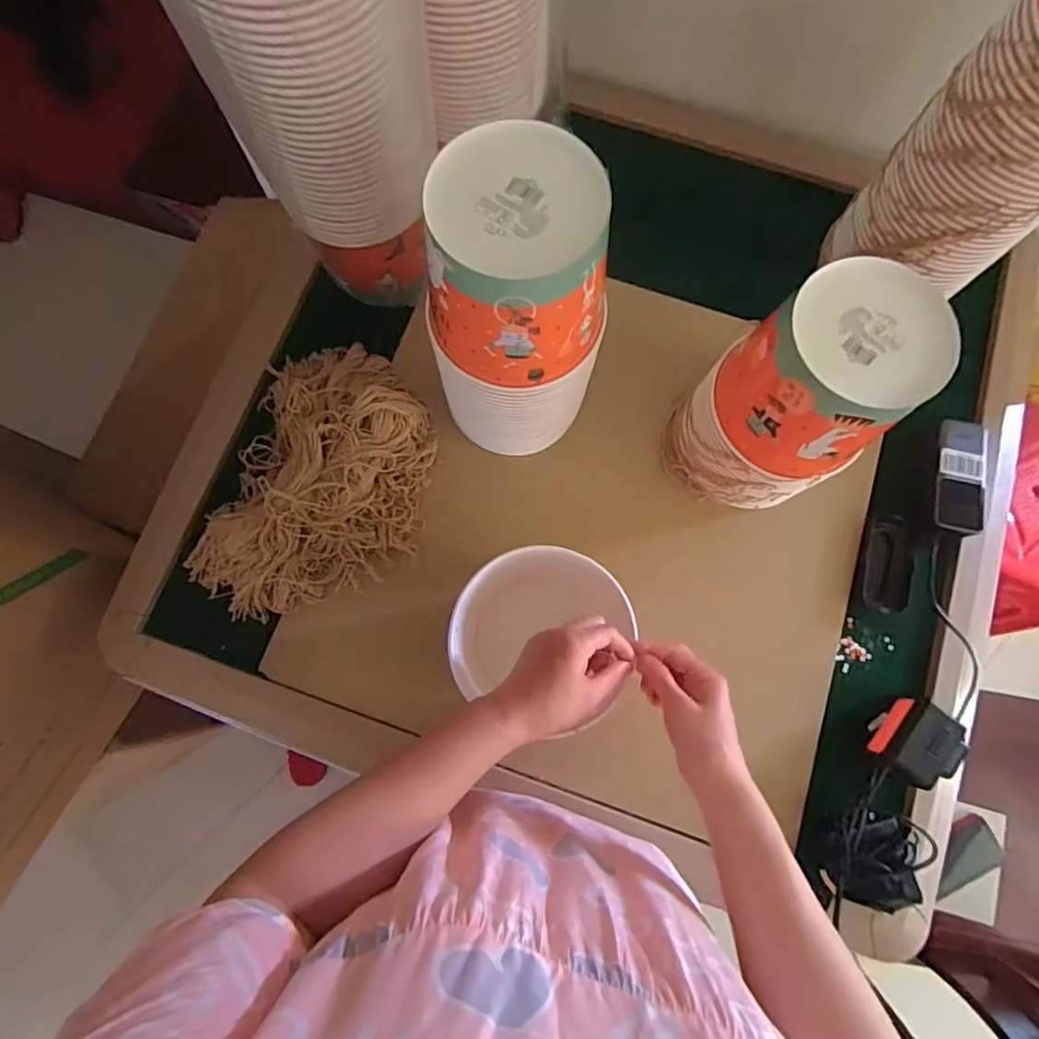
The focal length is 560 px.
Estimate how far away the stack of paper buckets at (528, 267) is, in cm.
51.9
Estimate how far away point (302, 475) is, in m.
0.577
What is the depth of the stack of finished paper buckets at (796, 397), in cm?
54.6
